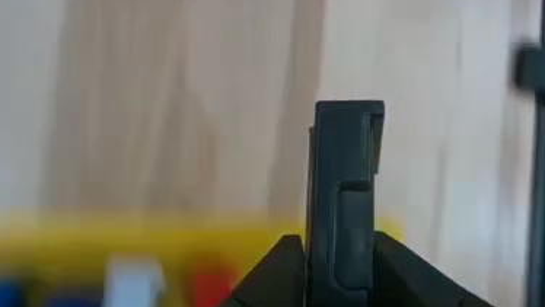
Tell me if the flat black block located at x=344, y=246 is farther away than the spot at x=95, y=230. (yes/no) no
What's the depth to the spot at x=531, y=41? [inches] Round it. approximately 10 in
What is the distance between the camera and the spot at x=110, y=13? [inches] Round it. approximately 8 in
